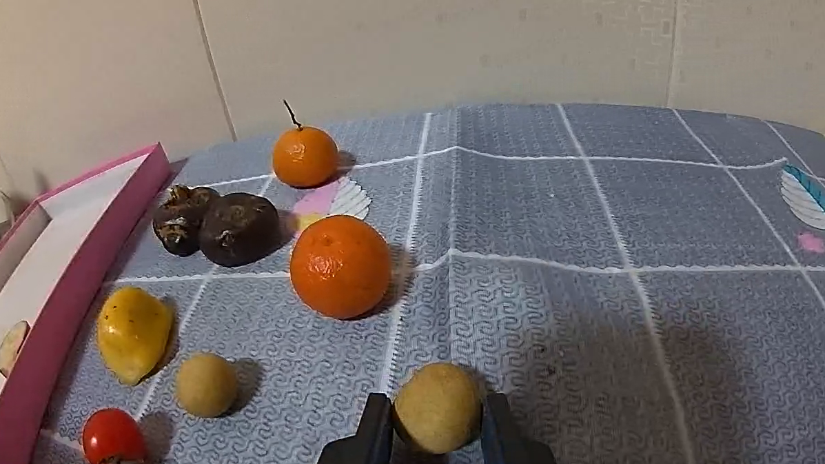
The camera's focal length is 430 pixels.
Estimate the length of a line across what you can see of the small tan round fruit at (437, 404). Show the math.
True size ≈ 2.6 cm
Endpoints: (429, 453), (446, 361)
Apparent size = √((446 - 429)² + (453 - 361)²) = 94 px
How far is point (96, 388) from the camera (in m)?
0.148
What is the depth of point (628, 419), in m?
0.122
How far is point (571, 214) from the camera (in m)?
0.203
